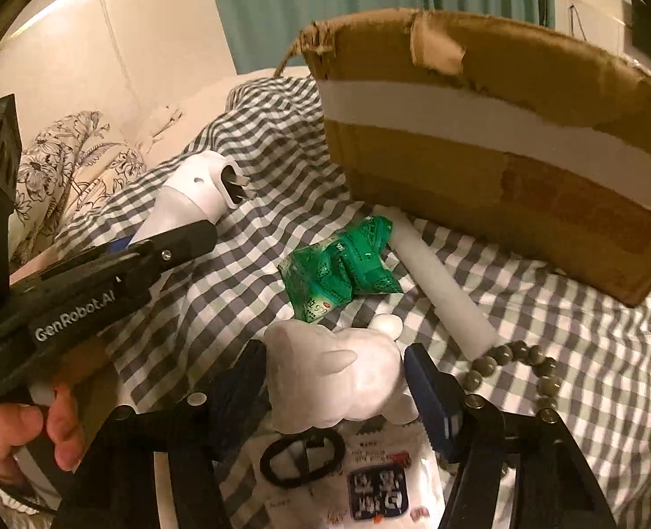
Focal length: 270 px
1. Given point (209, 322) and point (510, 171), return the one farther from the camera.
point (209, 322)
2. Compared to the white plush toy @ (331, 367), how much farther from the lens is the white tube @ (438, 288)?
0.057m
3. Depth estimate for the open cardboard box @ (492, 155), please.
0.114m
4. Determine whether the printed sachet @ (380, 496) is positioned at a distance of less than 0.051m from the camera. Yes or no?
no
